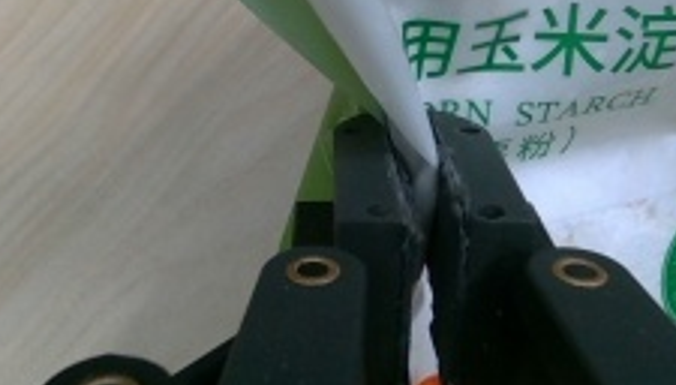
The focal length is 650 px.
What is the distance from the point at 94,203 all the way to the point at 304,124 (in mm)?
68

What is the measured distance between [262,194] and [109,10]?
0.304 ft

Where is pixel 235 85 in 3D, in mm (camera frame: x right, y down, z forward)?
(-34, -36, 216)

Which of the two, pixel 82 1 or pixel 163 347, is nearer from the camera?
pixel 163 347

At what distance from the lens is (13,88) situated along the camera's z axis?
20.7 cm

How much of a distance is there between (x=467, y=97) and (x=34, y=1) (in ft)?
0.613

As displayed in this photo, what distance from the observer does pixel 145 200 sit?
0.193 meters

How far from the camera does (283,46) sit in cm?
22.7

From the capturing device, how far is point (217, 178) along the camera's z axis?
19.8 centimetres

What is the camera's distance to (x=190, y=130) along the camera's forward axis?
206 millimetres

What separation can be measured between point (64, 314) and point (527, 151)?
4.99 inches

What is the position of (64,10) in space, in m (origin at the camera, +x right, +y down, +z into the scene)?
(-0.097, -0.064, 0.226)

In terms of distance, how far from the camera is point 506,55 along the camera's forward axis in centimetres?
9.7

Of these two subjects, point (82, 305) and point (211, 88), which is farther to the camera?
point (211, 88)

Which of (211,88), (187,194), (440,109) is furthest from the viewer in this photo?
(211,88)

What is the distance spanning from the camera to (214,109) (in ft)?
0.692

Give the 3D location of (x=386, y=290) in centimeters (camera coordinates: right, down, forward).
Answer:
(0.6, 1.1, 7.6)

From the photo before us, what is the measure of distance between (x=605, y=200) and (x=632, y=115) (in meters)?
0.018

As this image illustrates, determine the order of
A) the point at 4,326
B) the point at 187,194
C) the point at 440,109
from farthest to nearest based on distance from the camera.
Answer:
the point at 187,194, the point at 4,326, the point at 440,109

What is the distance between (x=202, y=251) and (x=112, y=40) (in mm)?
86

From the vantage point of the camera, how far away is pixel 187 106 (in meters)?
0.210

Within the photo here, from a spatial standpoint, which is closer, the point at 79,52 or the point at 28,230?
the point at 28,230

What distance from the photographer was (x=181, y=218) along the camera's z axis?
191 millimetres
